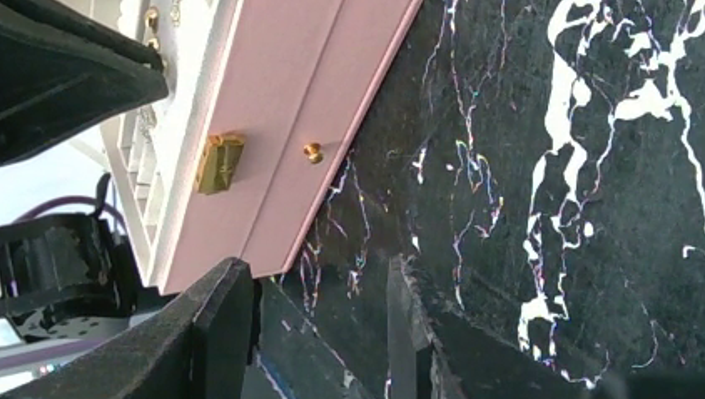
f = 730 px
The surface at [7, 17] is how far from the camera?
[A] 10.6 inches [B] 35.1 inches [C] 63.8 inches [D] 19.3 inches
A

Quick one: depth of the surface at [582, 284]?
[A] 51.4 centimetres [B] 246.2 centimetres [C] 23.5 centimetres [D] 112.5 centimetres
C

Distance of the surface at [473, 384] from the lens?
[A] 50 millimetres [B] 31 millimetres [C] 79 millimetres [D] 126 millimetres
C

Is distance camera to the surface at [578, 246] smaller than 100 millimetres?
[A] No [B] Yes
A

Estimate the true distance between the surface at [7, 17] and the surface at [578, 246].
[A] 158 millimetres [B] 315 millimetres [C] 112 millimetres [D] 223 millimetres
D

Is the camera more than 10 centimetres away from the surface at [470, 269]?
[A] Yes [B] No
A

